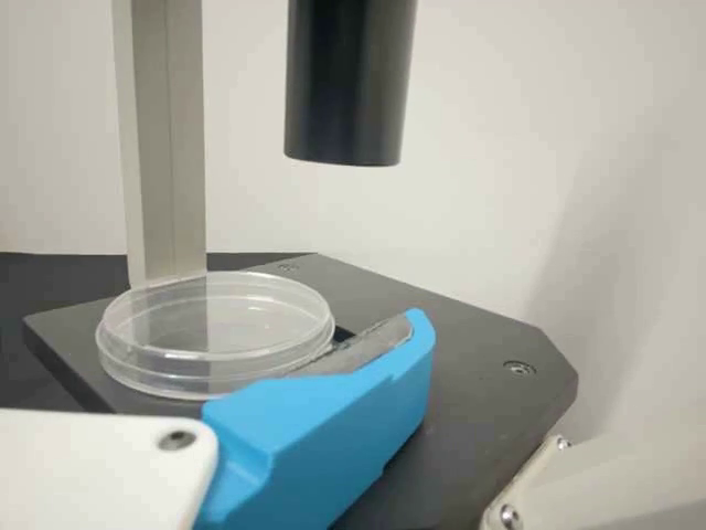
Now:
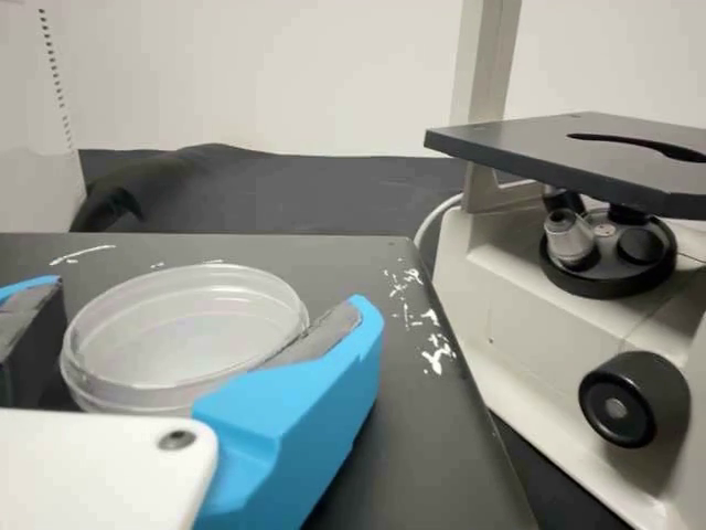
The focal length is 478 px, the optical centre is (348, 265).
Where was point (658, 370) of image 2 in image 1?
out of view
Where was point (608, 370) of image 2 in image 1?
out of view
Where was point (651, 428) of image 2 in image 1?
out of view
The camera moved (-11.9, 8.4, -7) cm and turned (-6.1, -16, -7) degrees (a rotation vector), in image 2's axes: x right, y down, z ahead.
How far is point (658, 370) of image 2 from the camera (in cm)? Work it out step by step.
Same point in image 1: out of view, so can't triangulate
Estimated depth ≈ 22.0 cm
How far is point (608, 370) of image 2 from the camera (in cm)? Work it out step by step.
Same point in image 1: out of view, so can't triangulate
Estimated depth ≈ 22.3 cm
